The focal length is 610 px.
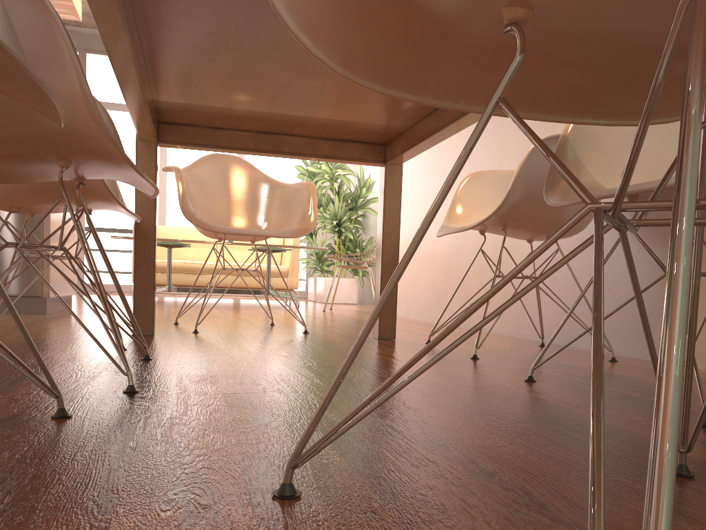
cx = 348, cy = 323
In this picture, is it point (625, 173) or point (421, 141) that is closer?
point (625, 173)

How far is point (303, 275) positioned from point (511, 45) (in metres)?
8.24

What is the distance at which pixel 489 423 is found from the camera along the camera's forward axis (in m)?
0.98

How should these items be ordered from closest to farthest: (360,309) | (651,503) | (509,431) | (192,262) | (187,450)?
(651,503), (187,450), (509,431), (360,309), (192,262)

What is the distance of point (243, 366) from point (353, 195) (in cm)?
578

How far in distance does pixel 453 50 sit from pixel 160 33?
3.58ft

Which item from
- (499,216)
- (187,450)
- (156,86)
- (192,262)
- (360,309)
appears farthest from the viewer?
(192,262)

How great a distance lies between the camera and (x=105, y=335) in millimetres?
2239

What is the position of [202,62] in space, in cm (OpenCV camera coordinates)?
(-38, -69, 160)

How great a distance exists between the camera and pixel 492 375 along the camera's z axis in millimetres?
1548

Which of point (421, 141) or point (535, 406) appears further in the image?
point (421, 141)

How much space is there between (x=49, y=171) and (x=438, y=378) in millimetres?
969

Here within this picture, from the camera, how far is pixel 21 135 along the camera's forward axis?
1.10m

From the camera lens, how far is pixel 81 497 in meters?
0.58

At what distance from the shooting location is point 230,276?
6.67m

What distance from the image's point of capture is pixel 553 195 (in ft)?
4.74

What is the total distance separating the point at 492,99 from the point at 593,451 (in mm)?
327

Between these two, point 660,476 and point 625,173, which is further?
point 625,173

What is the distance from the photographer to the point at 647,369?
1810 millimetres

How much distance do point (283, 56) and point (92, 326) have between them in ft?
5.12

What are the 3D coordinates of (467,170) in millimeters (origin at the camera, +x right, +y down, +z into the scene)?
(684, -883, 3490)

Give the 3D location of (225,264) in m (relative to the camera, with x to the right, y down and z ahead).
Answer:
(-1.34, -0.65, 6.65)

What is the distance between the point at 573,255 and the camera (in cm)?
51
